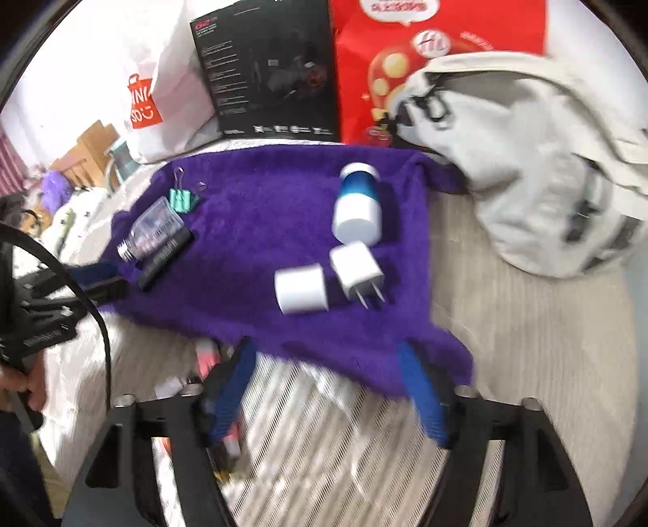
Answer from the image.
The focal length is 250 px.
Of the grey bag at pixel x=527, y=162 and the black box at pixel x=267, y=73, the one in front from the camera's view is the grey bag.
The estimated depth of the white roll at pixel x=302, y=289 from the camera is 15.9 cm.
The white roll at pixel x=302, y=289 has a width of 3.3 cm.
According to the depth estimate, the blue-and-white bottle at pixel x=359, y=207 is 18.2 cm from the camera.
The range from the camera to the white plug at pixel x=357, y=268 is 16.5 cm.
